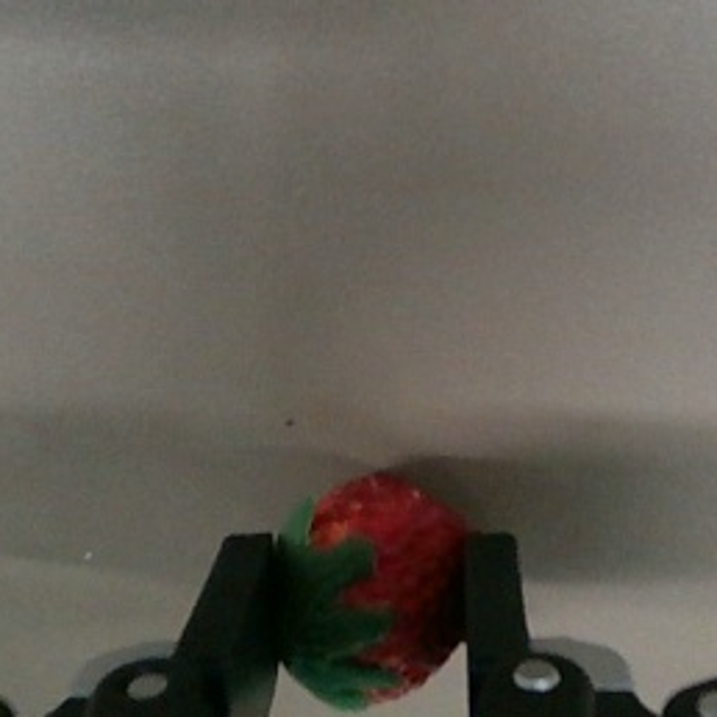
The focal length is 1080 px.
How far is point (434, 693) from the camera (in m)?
0.179
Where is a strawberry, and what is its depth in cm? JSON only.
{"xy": [368, 554], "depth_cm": 14.8}
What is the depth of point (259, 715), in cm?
14.3
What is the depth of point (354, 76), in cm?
13.7
